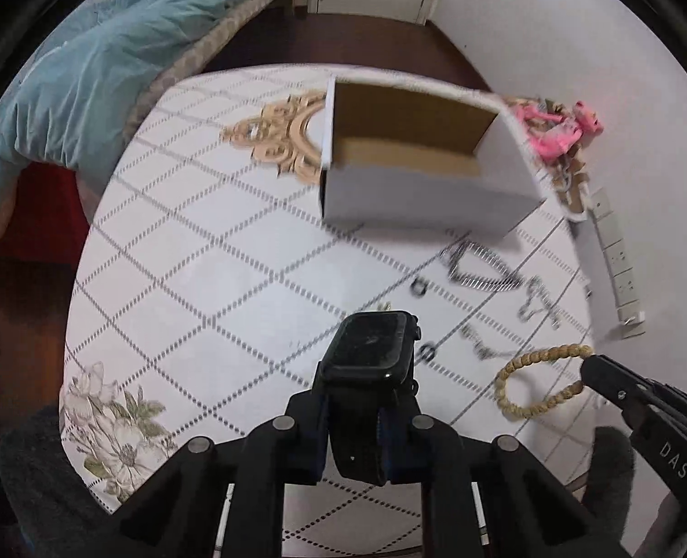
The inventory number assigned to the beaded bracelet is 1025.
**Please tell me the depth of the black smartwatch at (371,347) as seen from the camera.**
3.9in

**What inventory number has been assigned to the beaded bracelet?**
The beaded bracelet has been assigned inventory number 1025.

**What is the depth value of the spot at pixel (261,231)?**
8.4in

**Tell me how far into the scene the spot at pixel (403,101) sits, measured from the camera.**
9.1in

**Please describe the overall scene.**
A black smartwatch is at the gripper, above a white table decorated with a dashed diamond pattern and flowers. Rings, silver-coloured chains and a beaded bracelet lie on the right side of the table, with a white box behind them. Blue fabric is visible at the upper left, and a row of white switches or sockets is on the wall at the right.

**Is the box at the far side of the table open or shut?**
The box is open.

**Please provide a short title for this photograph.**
Smartwatch and jewellery on a patterned table

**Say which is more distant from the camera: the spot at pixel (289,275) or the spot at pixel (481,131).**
The spot at pixel (481,131)

